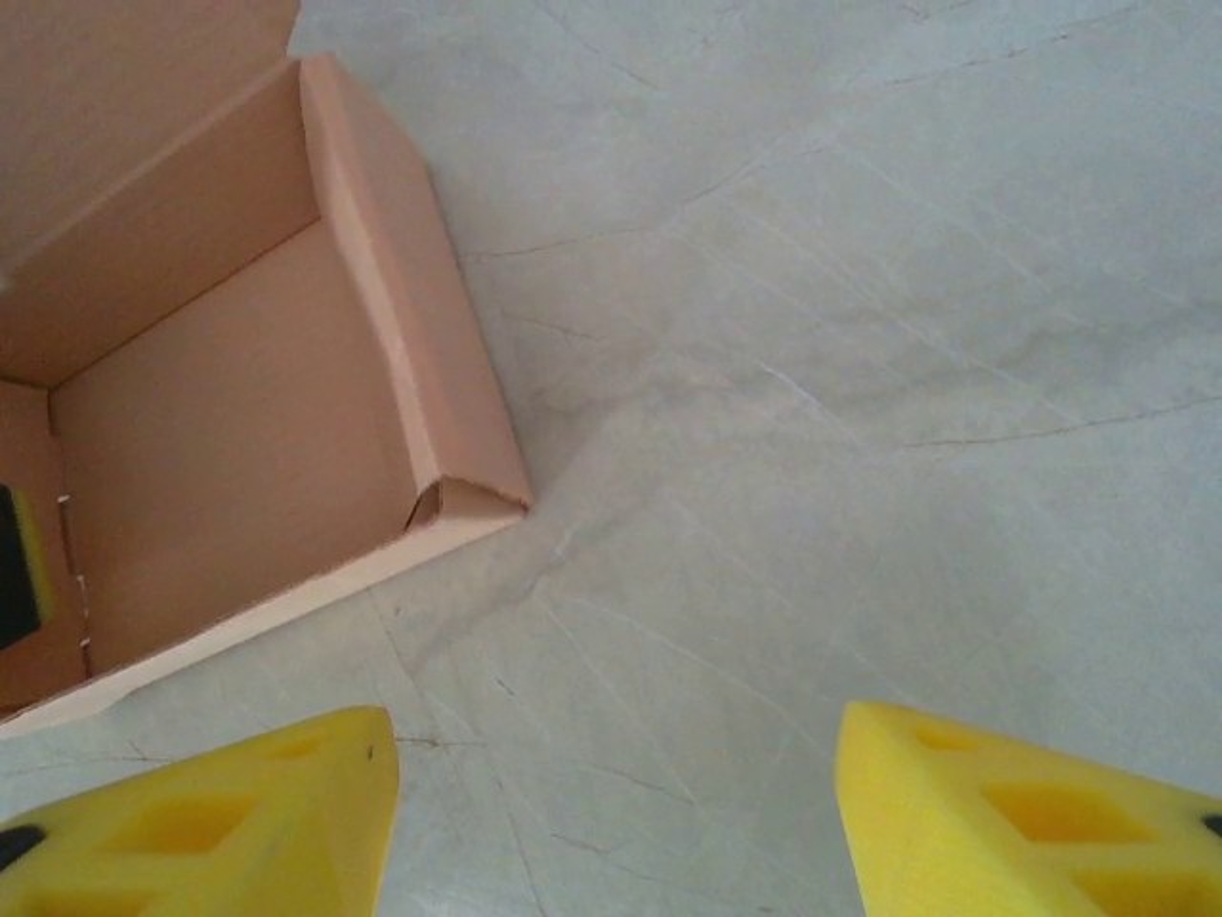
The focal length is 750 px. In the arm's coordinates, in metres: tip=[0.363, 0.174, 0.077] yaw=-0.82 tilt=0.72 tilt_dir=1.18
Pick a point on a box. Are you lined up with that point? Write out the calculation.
Box: pixel (256, 421)
Where the gripper would land if lowered vertically: (723, 686)
Gap right in the image ≈ -0.123 m
Gap up in the image ≈ 0.066 m
Image right, in the arm's axes = (cos(yaw), sin(yaw)) = (cos(-0.82), sin(-0.82)) = (0.682, -0.731)
Image up, in the arm's axes = (-sin(yaw), cos(yaw)) = (0.731, 0.682)
Move = gap right × image right + gap up × image up = -0.123 × (0.682, -0.731) + 0.066 × (0.731, 0.682) = (-0.036, 0.135) m
New position = tip + move = (0.363, 0.174) + (-0.036, 0.135) = (0.327, 0.309) m
Distance to move = √((-0.036)² + 0.135²) = 0.140 m
Lined up (within 0.02 m)? 0.140 ≥ 0.02, so no
